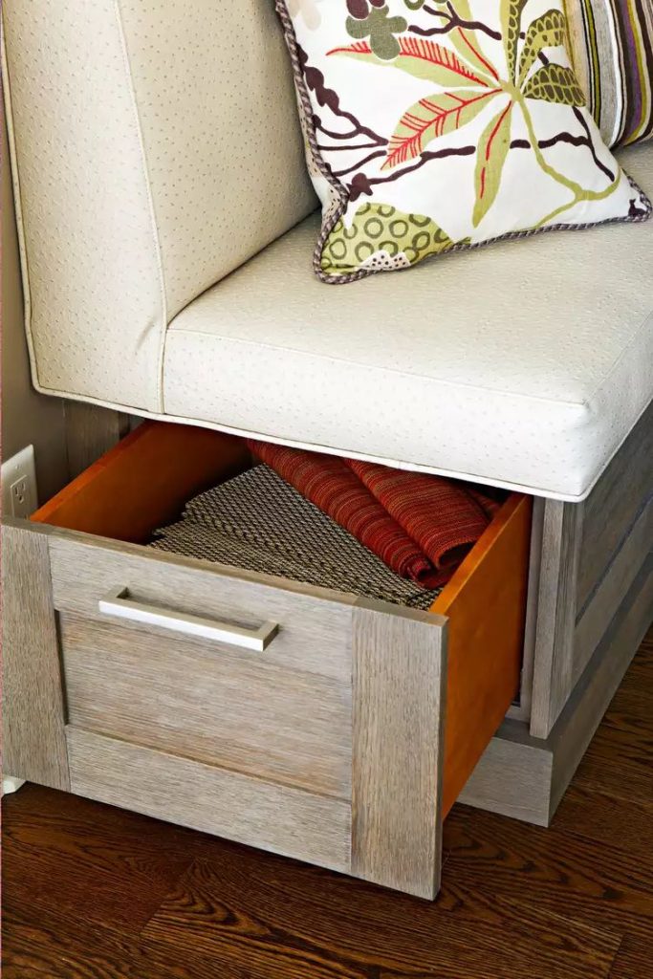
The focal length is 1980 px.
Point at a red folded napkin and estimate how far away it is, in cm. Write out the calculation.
Pixel: (389, 509)
Opposite edges: (248, 445), (471, 544)
Size in pixels = √((471 − 248)² + (544 − 445)²) = 244 px
Actual size ≈ 30.7 cm
Distance = focal length × actual size ÷ size in pixels = 1980 × 30.7 ÷ 244 = 249.1 cm
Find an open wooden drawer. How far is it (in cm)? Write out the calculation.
Pixel: (271, 674)
Opposite edges: (28, 533), (474, 764)
Size in pixels = √((474 − 28)² + (764 − 533)²) = 502 px
Actual size ≈ 58.7 cm
Distance = focal length × actual size ÷ size in pixels = 1980 × 58.7 ÷ 502 = 231.5 cm
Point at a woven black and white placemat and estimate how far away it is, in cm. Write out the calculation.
Pixel: (282, 540)
Opposite edges: (186, 507), (439, 592)
Size in pixels = √((439 − 186)² + (592 − 507)²) = 267 px
Actual size ≈ 34.3 cm
Distance = focal length × actual size ÷ size in pixels = 1980 × 34.3 ÷ 267 = 254.4 cm
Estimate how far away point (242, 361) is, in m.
2.424
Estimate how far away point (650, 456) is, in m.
2.736
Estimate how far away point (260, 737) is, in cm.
231.0
